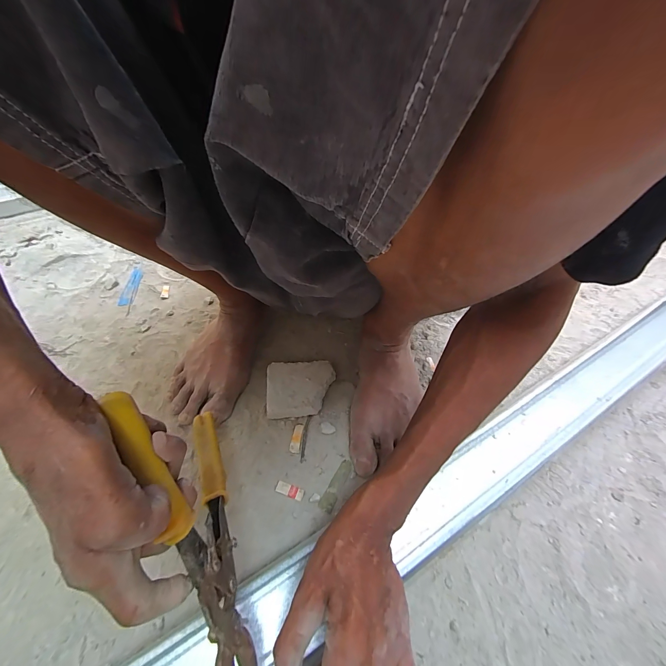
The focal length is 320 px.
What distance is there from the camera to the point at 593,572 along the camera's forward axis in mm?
311

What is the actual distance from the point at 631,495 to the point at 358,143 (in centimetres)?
48.4

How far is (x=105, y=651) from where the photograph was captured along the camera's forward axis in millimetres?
262

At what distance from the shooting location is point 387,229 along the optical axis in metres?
0.153

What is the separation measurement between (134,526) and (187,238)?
0.173 metres

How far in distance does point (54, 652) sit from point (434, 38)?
459mm

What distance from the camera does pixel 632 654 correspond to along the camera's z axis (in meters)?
0.273

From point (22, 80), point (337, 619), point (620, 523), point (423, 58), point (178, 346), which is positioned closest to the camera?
point (423, 58)

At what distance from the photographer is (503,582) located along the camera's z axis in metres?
0.305

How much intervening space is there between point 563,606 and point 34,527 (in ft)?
1.698

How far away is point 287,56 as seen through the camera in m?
0.105

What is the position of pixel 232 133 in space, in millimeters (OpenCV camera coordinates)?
(-42, -83, 130)

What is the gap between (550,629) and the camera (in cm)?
28.3

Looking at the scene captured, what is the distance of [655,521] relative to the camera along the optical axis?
0.345 metres

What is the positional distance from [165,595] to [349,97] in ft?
0.913

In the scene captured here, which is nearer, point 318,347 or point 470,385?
point 470,385

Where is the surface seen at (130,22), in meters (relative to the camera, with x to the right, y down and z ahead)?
(-0.091, -0.140, 0.142)

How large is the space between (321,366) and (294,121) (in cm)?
33.2

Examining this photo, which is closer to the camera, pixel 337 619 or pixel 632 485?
pixel 337 619

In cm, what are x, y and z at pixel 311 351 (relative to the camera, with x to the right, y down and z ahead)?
(-3.3, 2.7, 47.1)

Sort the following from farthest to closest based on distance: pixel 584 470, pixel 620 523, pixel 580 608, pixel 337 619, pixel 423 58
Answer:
pixel 584 470, pixel 620 523, pixel 580 608, pixel 337 619, pixel 423 58

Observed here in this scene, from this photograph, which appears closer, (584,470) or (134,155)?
(134,155)

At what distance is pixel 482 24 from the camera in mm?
68
